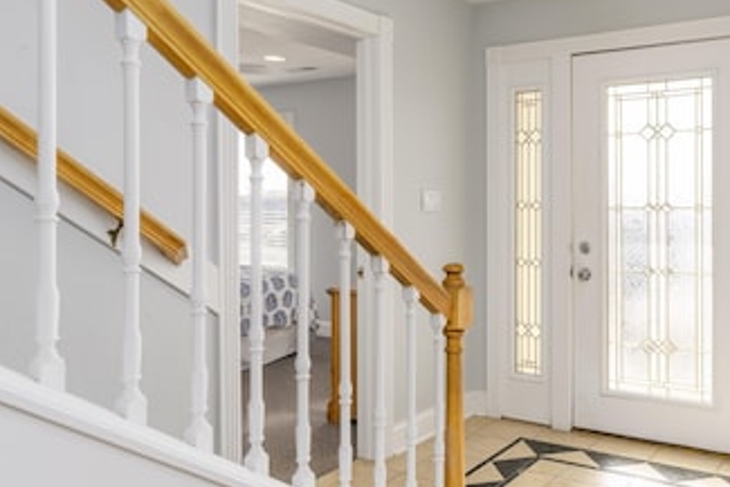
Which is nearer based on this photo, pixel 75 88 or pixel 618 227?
pixel 75 88

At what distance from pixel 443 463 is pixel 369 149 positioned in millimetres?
1731

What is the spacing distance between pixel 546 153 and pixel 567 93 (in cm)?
34

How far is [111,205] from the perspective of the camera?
82.6 inches

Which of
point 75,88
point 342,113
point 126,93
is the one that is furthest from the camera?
point 342,113

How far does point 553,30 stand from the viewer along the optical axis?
346cm

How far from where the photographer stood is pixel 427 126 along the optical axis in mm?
3494

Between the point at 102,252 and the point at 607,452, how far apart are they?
2418mm

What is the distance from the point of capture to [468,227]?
12.4 ft

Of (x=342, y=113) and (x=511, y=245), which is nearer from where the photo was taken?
(x=511, y=245)

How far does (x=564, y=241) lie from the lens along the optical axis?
3434 millimetres

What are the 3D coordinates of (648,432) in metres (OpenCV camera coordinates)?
(1.46, 0.98, 3.20)

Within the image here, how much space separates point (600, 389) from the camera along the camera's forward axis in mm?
3361

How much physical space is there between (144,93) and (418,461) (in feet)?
6.51

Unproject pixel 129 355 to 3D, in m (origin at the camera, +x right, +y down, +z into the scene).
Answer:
(-0.36, 0.18, 1.16)

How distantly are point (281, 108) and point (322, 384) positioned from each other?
9.77 ft

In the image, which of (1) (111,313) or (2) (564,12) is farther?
(2) (564,12)

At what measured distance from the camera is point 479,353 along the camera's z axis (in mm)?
3821

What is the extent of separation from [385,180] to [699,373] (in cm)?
182

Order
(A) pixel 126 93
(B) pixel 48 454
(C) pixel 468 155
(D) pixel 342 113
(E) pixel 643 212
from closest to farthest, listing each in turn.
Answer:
(B) pixel 48 454 < (A) pixel 126 93 < (E) pixel 643 212 < (C) pixel 468 155 < (D) pixel 342 113

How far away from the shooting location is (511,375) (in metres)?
3.71

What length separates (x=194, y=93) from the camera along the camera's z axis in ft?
4.08

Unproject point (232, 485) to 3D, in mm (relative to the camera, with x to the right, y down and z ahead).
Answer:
(-216, 419, 1218)
